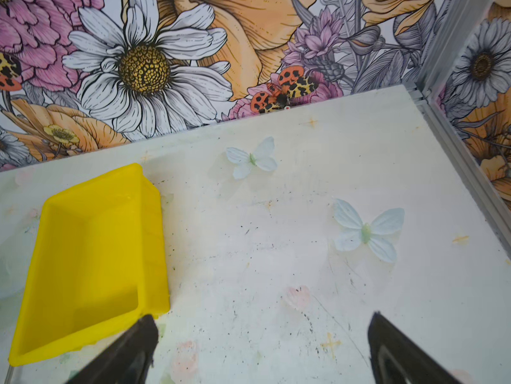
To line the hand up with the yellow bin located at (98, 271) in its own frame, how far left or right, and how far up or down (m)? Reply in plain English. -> The alignment correction needed for the yellow bin located at (98, 271) in the gripper frame is 0.280 m to the left and 0.179 m down.
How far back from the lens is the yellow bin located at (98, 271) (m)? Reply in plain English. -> In this image, the depth of the yellow bin is roughly 0.370 m.
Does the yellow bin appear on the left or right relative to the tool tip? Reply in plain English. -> In the photo, the yellow bin is found to the left of the gripper.
